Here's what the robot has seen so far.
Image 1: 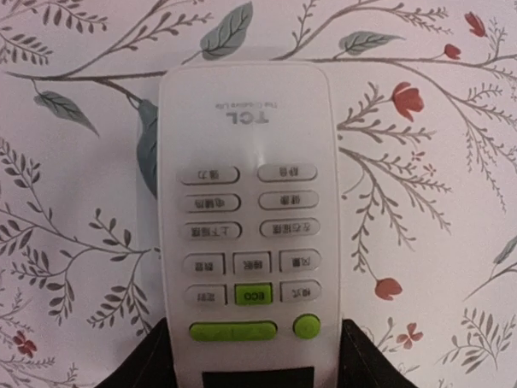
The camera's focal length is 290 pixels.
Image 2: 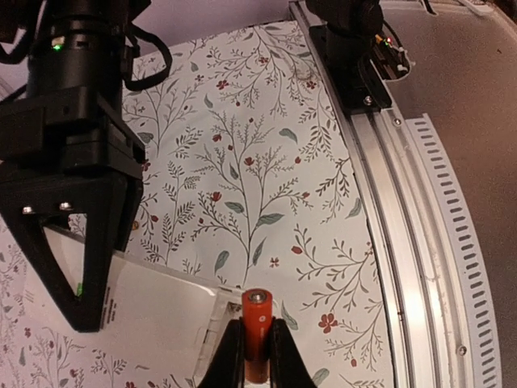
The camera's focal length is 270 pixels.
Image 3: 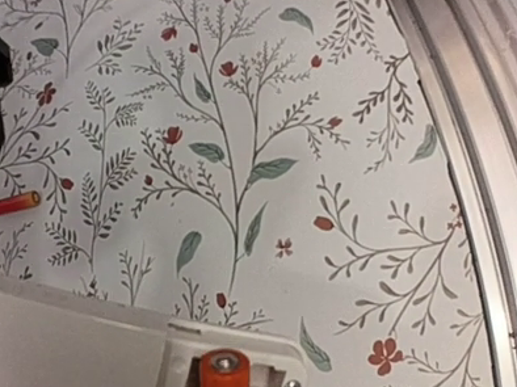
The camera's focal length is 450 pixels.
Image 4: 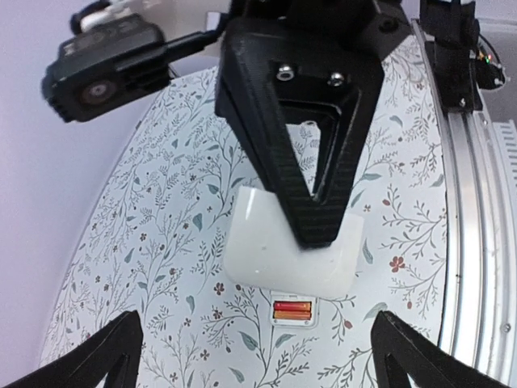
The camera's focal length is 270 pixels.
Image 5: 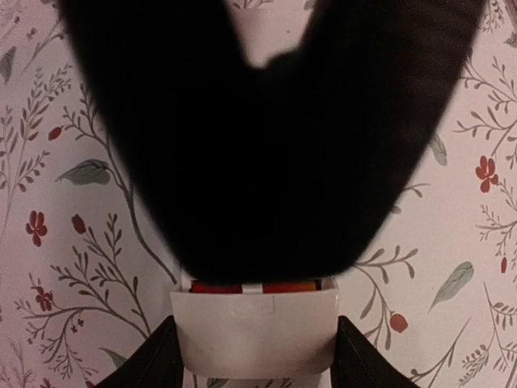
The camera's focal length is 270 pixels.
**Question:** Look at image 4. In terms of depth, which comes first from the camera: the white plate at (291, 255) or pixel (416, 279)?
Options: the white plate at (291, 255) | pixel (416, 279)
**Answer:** the white plate at (291, 255)

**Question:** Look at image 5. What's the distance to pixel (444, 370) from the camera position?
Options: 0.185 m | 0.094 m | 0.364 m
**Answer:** 0.094 m

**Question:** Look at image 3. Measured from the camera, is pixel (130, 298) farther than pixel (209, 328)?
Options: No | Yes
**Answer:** Yes

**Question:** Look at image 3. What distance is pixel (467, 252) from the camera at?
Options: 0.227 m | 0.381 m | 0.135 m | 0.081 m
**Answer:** 0.227 m

